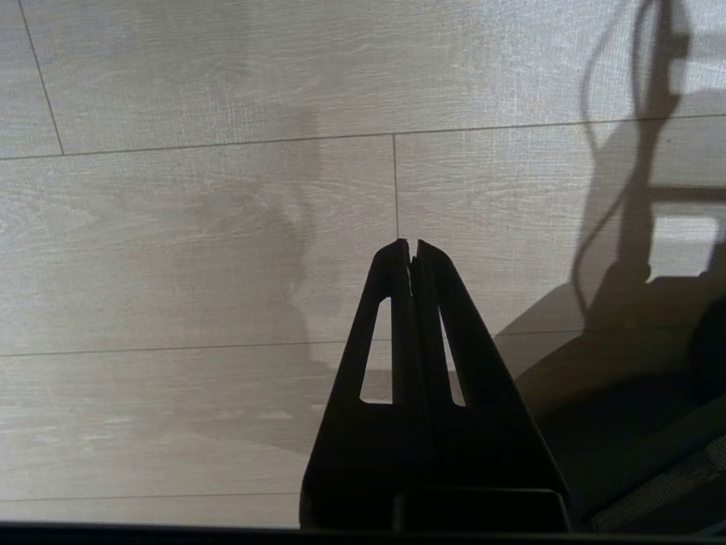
How far is the surface at 71,82 from me, looking through this camera? A rough figure will do.
0.41 metres from the camera.
Guess how far the surface at 684,390 is from the lens. A rough figure will do.
Somewhere near 0.47 metres.
The surface at 244,365 vs the surface at 134,54, which is nearer the lens?
It's the surface at 134,54.
Give the depth of the surface at 336,179 relative to the camera. A rough figure will do.
Approximately 0.43 metres.
How far is the surface at 529,283 from where the picture was taken? A rough figure will do.
Close to 0.46 metres.
What's the distance from my viewpoint to the surface at 283,79? A rough figure will do.
It's 0.40 metres away.
